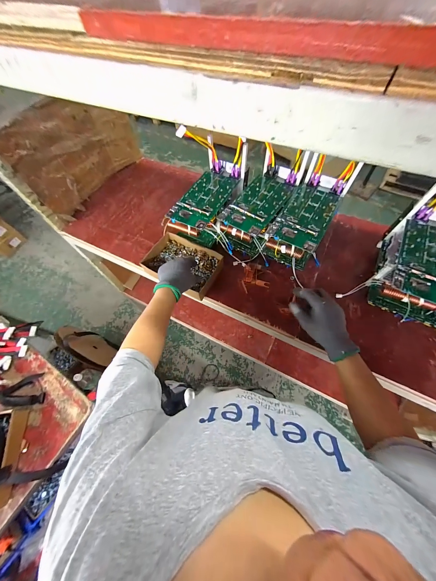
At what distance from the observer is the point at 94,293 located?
159.9cm

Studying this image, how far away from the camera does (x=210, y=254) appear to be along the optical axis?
61.7cm

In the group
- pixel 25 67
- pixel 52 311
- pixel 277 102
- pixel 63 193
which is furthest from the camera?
pixel 52 311

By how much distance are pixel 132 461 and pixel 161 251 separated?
1.783ft

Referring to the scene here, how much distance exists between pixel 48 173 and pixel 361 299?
1.015m

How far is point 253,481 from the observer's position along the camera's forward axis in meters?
0.186

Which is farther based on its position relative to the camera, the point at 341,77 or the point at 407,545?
the point at 407,545

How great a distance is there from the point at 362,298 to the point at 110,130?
1.050 m

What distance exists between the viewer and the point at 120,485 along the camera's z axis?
6.95 inches

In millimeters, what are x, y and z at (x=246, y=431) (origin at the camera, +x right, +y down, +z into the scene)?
(37, 180, 256)

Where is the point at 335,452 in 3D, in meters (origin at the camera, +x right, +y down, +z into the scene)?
(0.139, 0.193, 0.239)

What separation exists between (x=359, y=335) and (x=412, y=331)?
125 millimetres

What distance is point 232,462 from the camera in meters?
0.218

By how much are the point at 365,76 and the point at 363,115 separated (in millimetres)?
20

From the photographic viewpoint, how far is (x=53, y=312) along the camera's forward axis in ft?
5.445

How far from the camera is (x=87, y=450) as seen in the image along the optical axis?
210 mm

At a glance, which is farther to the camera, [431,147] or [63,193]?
[63,193]

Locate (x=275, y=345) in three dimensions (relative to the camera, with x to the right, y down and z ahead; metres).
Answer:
(0.280, 0.270, 0.985)

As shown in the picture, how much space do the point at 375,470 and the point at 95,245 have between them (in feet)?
2.740

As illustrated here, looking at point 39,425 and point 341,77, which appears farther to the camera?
point 39,425

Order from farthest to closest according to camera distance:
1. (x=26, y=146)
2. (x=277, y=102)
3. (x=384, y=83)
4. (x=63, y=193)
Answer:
1. (x=63, y=193)
2. (x=26, y=146)
3. (x=277, y=102)
4. (x=384, y=83)

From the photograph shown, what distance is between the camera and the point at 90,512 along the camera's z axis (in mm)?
159

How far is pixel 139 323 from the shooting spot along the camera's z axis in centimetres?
39.8
